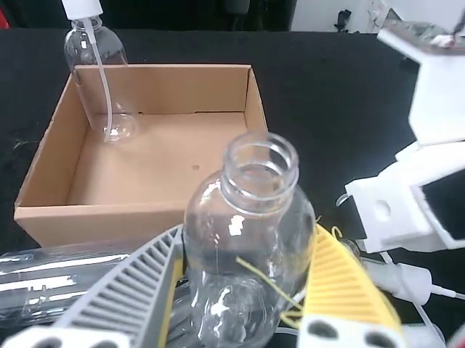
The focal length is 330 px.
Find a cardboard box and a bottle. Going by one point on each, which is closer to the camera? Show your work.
Cardboard box: at (89, 190), depth ≈ 27.0 cm
Bottle: at (91, 43), depth ≈ 22.7 cm
Depths: 22.7 < 27.0
Answer: bottle
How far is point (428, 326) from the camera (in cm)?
20.3
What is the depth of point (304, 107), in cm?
35.0
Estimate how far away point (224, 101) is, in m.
0.320
